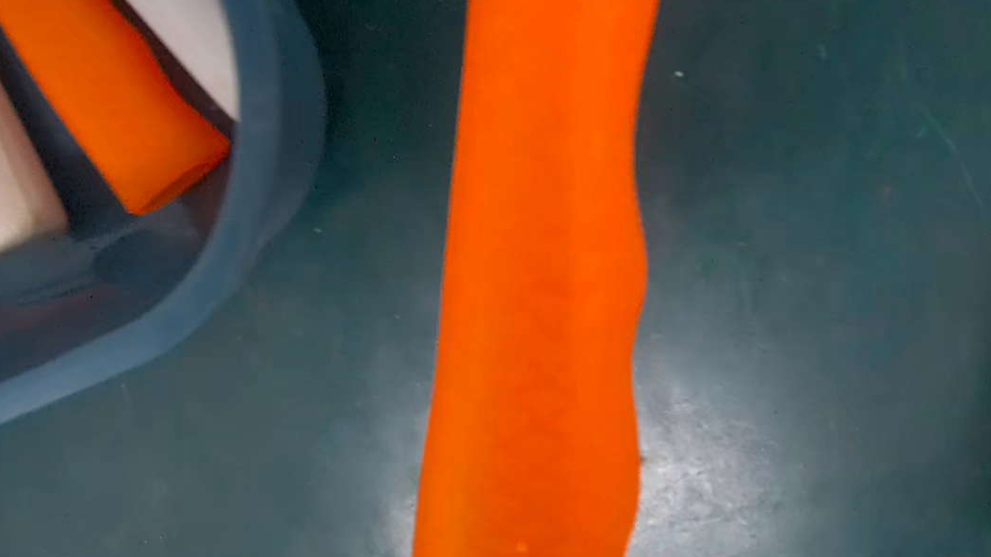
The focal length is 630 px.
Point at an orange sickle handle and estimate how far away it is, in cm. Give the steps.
Pixel: (530, 469)
Opposite edges: (440, 325), (633, 340)
Size in pixels = sqrt((633 - 440)^2 + (340 - 325)^2) = 194 px
Actual size ≈ 2.5 cm
Depth = focal length * actual size / size in pixels = 630 * 2.5 / 194 = 8.1 cm
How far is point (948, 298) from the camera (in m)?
0.17
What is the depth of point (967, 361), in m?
0.17
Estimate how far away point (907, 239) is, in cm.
17.0
